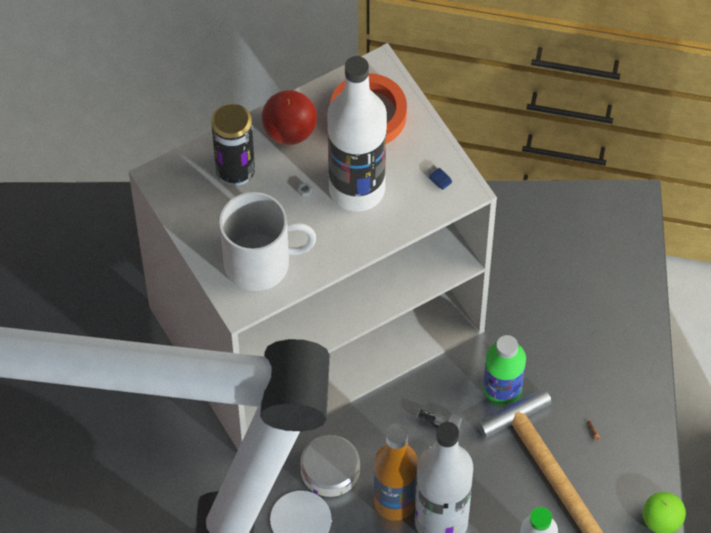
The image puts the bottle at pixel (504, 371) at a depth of 3.7 metres.
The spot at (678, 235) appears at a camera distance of 4.9 metres.
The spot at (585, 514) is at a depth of 3.7 metres.
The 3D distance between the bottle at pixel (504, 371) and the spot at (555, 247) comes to 0.3 metres.
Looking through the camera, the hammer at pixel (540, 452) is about 3.7 metres away.
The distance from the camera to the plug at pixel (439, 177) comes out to 3.5 metres.
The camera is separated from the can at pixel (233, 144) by 3.4 metres.
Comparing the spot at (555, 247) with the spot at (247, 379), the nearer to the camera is the spot at (247, 379).
